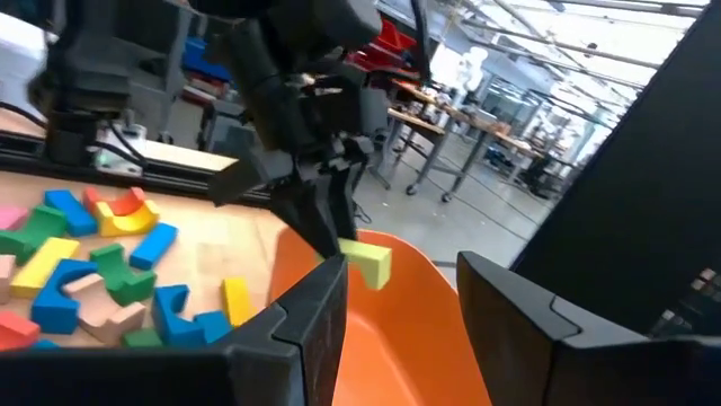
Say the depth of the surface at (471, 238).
The surface at (471, 238) is at a depth of 124.2 inches.
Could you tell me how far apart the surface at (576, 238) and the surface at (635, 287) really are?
The surface at (576, 238) and the surface at (635, 287) sit about 9.4 inches from each other.
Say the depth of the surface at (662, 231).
The estimated depth of the surface at (662, 231) from the camera is 40.1 inches.
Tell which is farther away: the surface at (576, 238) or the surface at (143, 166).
Of the surface at (576, 238) and the surface at (143, 166), the one farther from the camera is the surface at (576, 238).
